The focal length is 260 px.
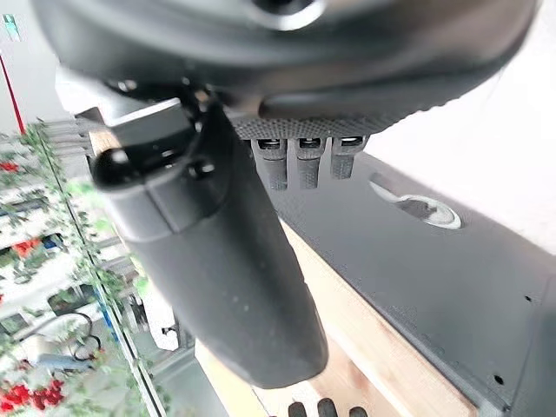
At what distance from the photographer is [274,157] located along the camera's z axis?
5.12 inches

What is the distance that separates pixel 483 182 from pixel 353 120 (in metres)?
0.64

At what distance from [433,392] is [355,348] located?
0.10m

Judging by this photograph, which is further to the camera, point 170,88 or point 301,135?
point 301,135

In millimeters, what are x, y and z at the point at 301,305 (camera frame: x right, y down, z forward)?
(8, 27, 81)

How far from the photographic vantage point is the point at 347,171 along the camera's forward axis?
5.81 inches

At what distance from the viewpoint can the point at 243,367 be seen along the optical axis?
3.12 inches

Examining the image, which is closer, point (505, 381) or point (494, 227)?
point (505, 381)

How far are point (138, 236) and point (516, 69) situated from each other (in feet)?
2.21

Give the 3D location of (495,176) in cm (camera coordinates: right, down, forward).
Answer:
(44.9, -8.2, 53.7)

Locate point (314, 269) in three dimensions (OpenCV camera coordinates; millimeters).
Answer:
(60, 84, 413)

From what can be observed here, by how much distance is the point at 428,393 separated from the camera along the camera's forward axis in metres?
0.30

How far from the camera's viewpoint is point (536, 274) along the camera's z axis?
0.46 metres

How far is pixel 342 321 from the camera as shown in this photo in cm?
35.5

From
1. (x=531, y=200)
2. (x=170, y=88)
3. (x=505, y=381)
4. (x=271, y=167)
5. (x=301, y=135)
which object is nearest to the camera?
(x=170, y=88)

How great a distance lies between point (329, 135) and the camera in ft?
0.28

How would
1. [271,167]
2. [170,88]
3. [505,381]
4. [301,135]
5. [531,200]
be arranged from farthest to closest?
[531,200]
[505,381]
[271,167]
[301,135]
[170,88]

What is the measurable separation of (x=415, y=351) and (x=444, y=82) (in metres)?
0.38

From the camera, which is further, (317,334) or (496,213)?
(496,213)

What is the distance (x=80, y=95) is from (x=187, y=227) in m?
0.03

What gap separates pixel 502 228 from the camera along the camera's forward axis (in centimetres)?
55.5

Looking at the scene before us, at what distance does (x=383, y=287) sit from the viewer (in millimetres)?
398

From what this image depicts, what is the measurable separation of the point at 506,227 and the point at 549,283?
14.1 cm
